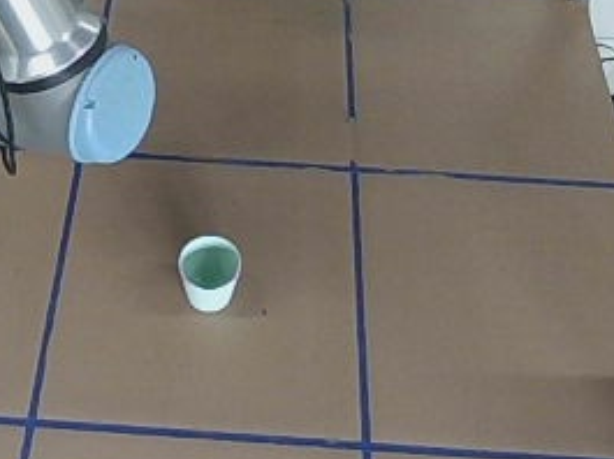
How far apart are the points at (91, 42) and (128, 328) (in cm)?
43.1
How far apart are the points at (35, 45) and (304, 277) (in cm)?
51.8
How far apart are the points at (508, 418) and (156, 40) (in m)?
0.764
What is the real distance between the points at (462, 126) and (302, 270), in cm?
35.9
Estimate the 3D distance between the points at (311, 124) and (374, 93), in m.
0.115
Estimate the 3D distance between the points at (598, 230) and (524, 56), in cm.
32.7
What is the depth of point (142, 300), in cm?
111.5
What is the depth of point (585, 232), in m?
1.175
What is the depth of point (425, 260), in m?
1.149
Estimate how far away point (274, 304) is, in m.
1.111
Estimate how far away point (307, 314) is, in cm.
110.4
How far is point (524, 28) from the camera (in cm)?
140.3
